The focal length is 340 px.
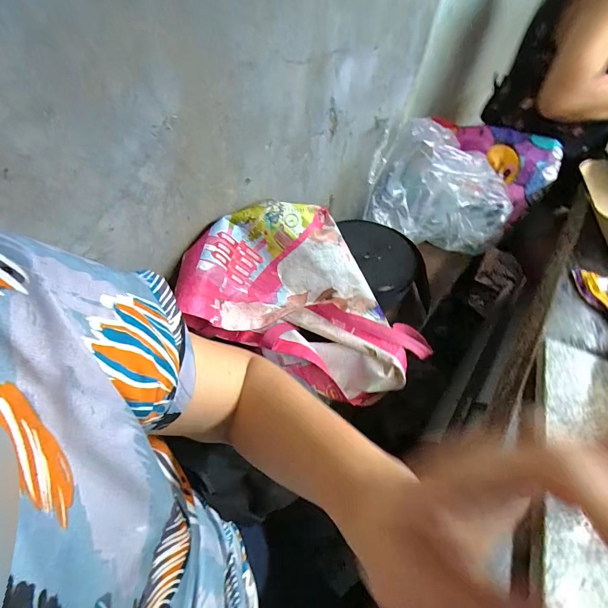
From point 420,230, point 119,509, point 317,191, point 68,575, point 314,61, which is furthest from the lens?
point 420,230

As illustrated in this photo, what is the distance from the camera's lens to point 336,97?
2.034ft

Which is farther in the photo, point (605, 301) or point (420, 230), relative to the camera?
point (420, 230)

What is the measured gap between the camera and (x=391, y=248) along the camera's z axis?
749 millimetres

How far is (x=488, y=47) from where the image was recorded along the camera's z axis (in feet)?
3.743

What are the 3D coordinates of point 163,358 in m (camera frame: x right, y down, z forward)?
(-0.098, 0.038, 0.238)

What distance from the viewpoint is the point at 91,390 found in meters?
0.184

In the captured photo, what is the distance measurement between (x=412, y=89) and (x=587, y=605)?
3.319ft

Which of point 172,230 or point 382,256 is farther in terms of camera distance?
point 382,256

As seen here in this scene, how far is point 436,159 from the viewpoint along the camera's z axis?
78.7 centimetres

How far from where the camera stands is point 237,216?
0.537 meters

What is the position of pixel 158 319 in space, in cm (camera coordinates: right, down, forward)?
(-10.6, 1.1, 24.7)

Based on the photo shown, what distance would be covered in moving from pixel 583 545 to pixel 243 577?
325mm

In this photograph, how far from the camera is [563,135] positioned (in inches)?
33.17

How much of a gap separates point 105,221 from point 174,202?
0.316ft

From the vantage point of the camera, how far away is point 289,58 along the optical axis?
1.597 feet

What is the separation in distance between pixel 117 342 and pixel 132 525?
0.379ft

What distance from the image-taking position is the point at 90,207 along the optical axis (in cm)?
38.6

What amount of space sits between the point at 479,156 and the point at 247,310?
2.313ft

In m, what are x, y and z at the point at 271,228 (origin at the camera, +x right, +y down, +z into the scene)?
(-0.053, -0.122, 0.548)

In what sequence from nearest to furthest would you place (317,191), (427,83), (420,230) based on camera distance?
1. (317,191)
2. (420,230)
3. (427,83)

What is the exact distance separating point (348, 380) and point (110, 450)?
423mm

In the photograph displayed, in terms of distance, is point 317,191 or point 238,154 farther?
point 317,191
